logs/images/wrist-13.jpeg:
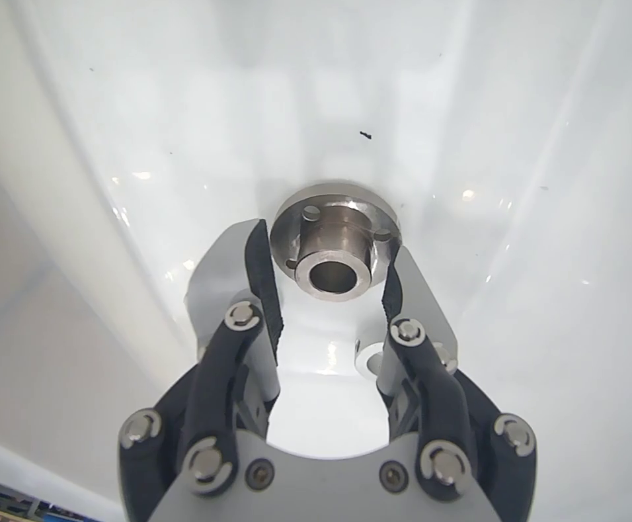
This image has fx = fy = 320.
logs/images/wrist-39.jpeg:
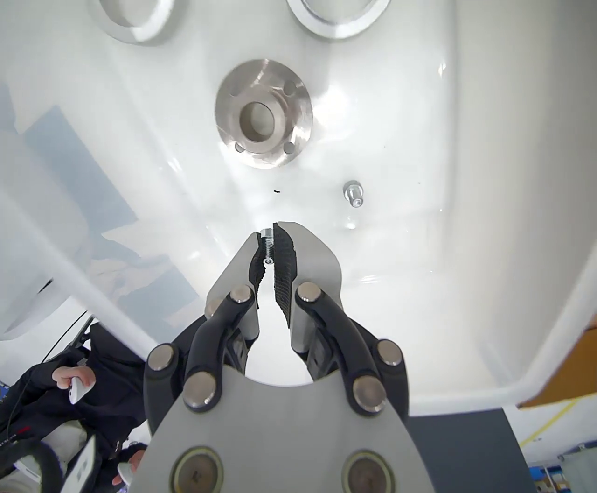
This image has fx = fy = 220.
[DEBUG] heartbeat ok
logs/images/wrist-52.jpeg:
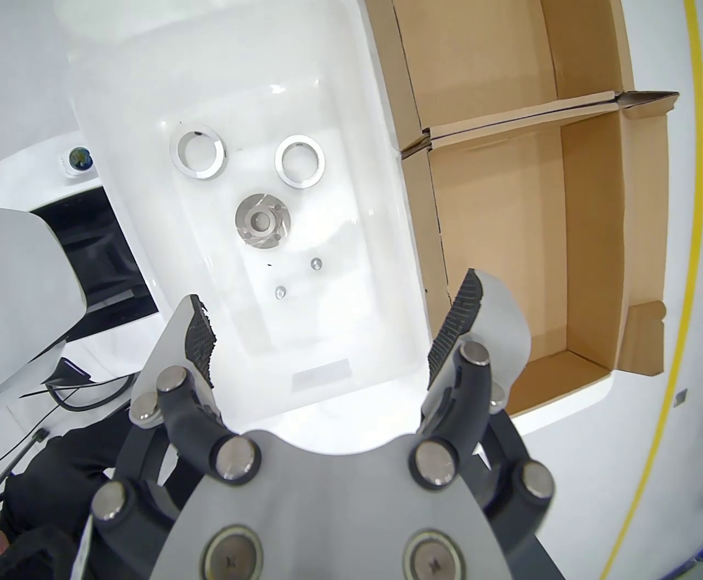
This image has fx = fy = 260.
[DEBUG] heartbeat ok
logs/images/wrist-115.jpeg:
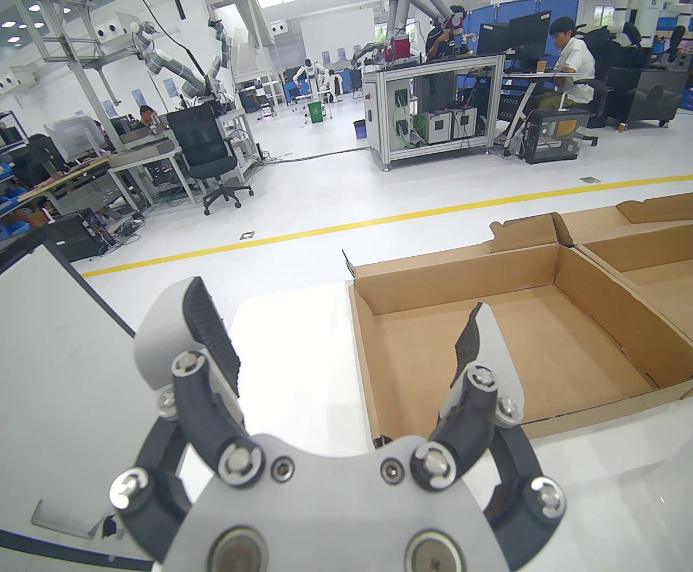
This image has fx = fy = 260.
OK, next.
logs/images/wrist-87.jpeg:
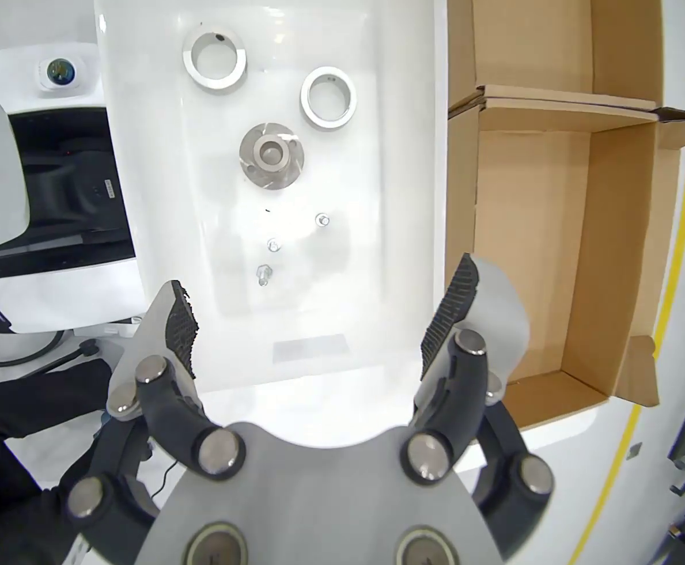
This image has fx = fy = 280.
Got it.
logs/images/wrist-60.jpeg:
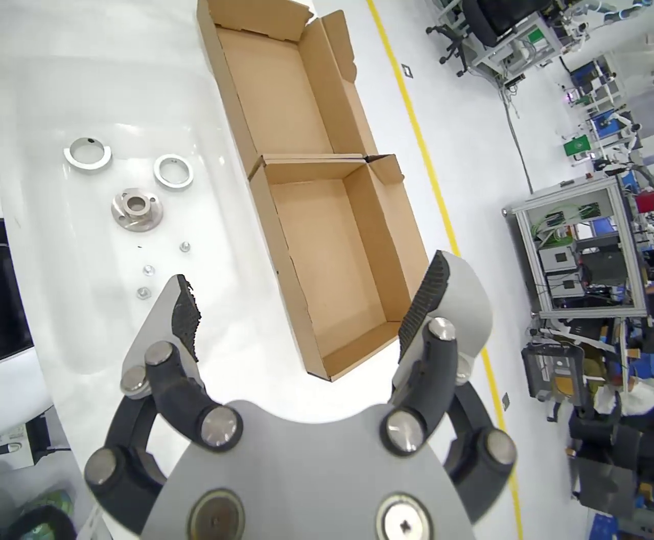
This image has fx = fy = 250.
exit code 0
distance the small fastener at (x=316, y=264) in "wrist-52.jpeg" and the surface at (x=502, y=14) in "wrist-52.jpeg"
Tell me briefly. Around 33.7 cm.
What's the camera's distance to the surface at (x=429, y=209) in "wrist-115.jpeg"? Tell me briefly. Maybe 209.2 cm.
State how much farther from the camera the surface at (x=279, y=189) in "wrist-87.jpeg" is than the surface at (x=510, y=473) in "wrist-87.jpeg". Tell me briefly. Roughly 18.0 cm farther from the camera.
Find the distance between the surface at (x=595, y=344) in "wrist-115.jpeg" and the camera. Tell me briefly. Close to 30.0 cm.
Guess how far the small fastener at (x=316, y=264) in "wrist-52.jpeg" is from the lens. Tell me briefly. About 29.3 cm from the camera.
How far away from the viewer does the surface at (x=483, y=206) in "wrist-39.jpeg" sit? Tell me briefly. It's roughly 14.6 cm from the lens.
